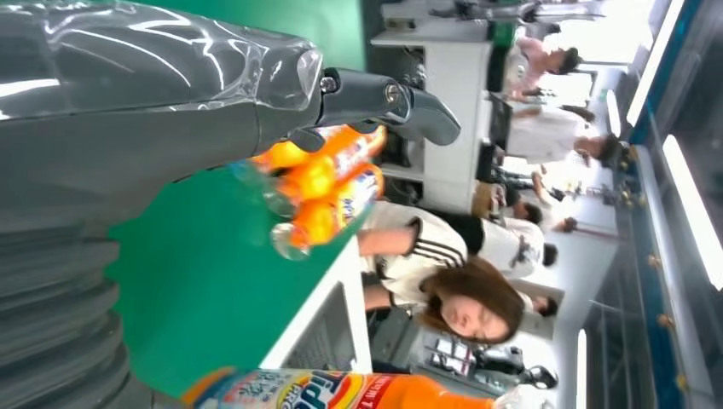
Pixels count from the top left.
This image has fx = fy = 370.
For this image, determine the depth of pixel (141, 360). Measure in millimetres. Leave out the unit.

376

